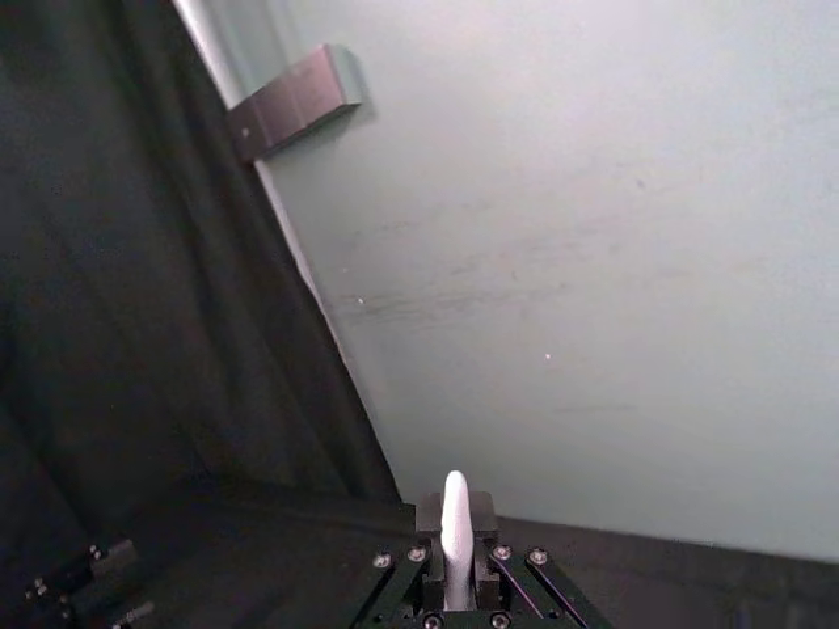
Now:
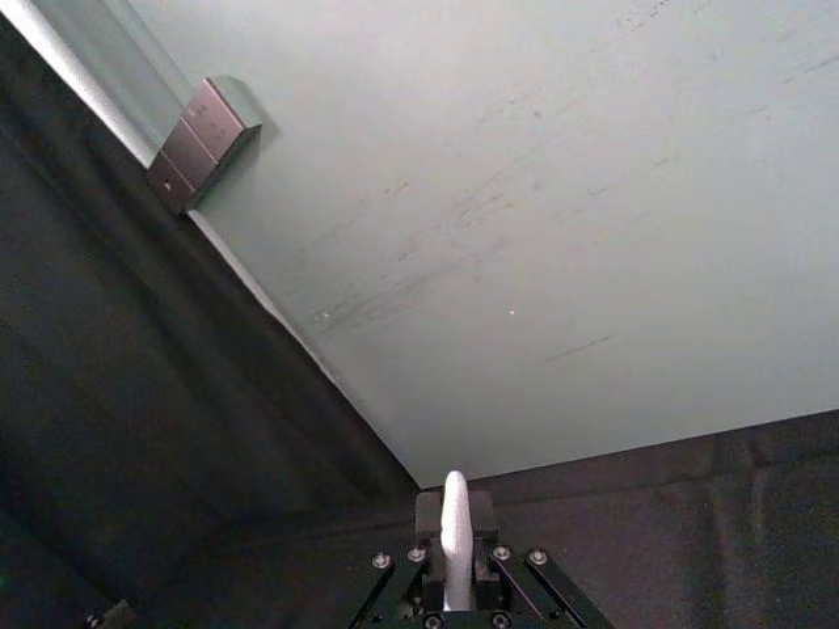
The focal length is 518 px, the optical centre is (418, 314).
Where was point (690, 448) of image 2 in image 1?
[724, 558]
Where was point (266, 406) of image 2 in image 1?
[275, 370]
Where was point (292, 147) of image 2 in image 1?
[385, 135]
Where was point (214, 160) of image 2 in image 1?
[302, 123]
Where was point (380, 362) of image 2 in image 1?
[399, 361]
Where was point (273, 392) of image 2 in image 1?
[285, 358]
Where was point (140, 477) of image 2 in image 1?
[138, 405]
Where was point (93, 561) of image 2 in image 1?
[72, 474]
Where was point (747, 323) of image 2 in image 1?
[770, 435]
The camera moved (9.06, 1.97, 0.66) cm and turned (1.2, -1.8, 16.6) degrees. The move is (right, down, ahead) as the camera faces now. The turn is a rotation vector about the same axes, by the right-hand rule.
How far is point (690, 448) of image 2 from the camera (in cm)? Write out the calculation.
In image 1: (724, 558)
Lens distortion: small
Without the rotation = (724, 558) rotated by (-1.2, 1.8, -16.6) degrees = (810, 473)
Parallax in x = 810 - 690 = 120 px
Pixels from centre = 810 - 418 = 392 px
Depth = (focal length * move right - pixels from centre * move ahead) / parallax = (518 * 9.06 - 392 * 0.66) / 120 = (4693.08 - 258.72) / 120 = 4434.36 / 120 = 37.0 cm
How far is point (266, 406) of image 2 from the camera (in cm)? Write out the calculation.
In image 1: (275, 370)
Lens distortion: small
Without the rotation = (275, 370) rotated by (-1.2, 1.8, -16.6) degrees = (315, 416)
Parallax in x = 315 - 266 = 49 px
Pixels from centre = 315 - 418 = -103 px
Depth = (focal length * move right - pixels from centre * move ahead) / parallax = (518 * 9.06 - (-103) * 0.66) / 49 = (4693.08 - (-67.98)) / 49 = 4761.06 / 49 = 97.2 cm
